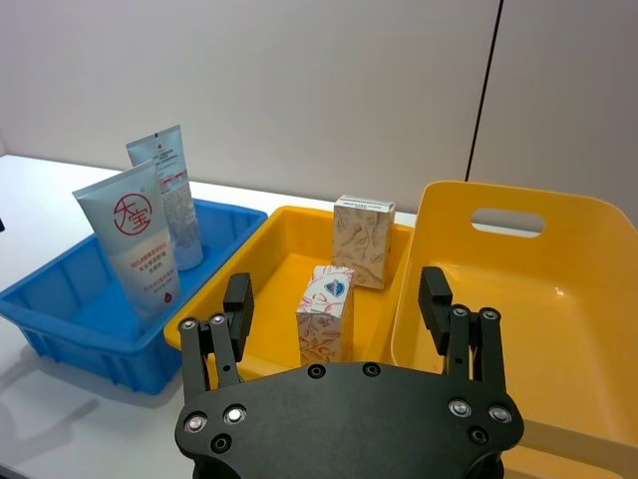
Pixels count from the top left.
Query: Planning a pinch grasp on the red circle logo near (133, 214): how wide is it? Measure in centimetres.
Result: 3 centimetres.
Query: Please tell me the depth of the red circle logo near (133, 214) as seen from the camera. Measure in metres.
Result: 0.33 metres.
